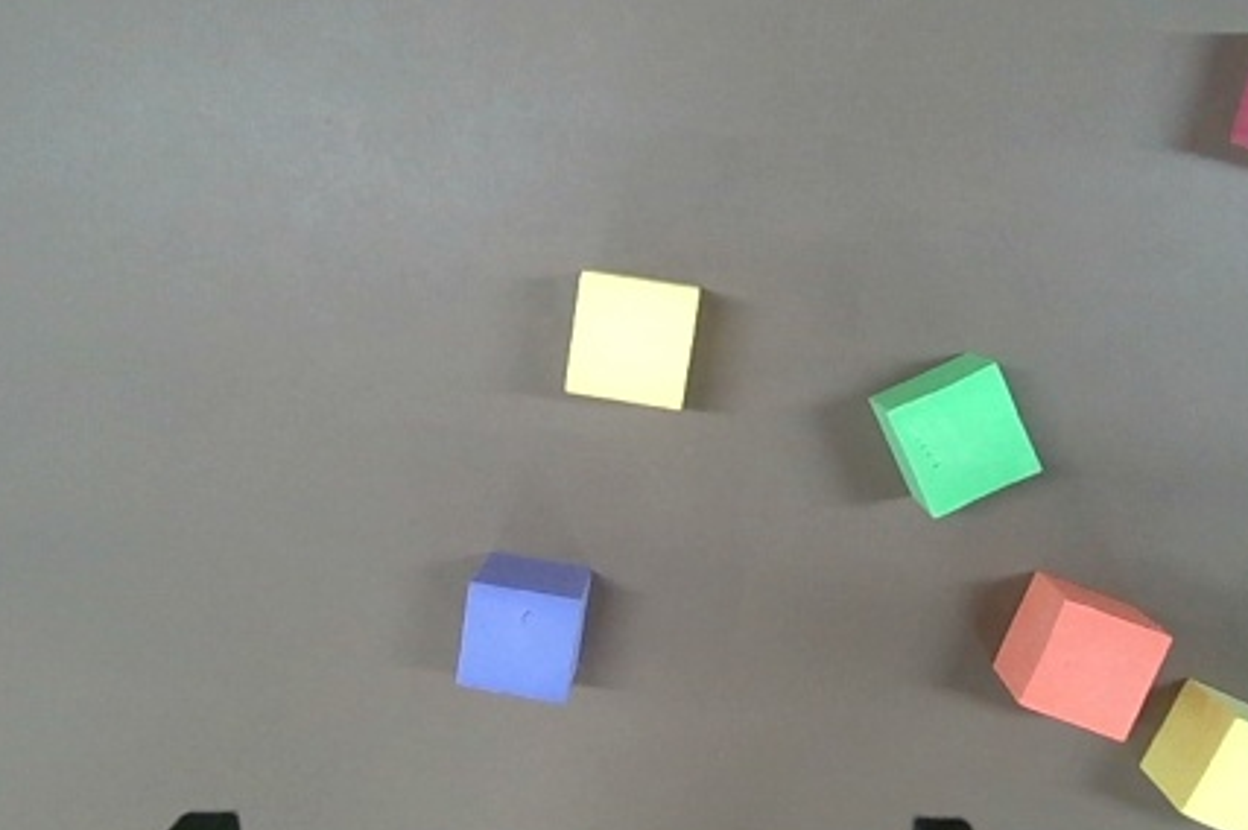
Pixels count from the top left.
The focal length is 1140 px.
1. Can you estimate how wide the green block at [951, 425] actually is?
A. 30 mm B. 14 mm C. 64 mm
C. 64 mm
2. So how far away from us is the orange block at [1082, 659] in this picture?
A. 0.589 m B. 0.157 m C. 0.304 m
A. 0.589 m
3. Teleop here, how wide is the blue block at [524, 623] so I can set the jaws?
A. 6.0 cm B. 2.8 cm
A. 6.0 cm
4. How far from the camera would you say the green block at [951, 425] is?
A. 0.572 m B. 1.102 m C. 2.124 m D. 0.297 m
A. 0.572 m
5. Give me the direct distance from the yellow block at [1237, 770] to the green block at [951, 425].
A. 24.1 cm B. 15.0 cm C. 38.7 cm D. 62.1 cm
A. 24.1 cm
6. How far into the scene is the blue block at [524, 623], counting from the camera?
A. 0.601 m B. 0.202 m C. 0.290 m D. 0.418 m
A. 0.601 m
